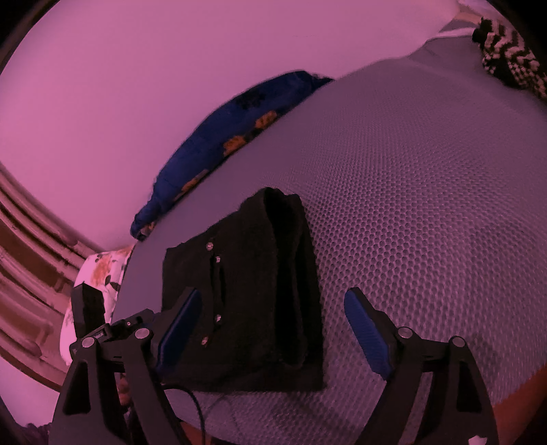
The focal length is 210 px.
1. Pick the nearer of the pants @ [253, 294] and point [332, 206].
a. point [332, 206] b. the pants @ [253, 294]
b
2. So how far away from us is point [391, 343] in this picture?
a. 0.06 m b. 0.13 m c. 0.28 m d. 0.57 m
a
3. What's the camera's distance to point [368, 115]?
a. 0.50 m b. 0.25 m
b
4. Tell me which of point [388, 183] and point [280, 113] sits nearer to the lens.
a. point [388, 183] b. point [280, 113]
a
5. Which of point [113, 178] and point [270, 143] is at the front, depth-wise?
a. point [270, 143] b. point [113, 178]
a
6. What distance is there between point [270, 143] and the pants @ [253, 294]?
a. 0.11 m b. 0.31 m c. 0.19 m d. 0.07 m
b
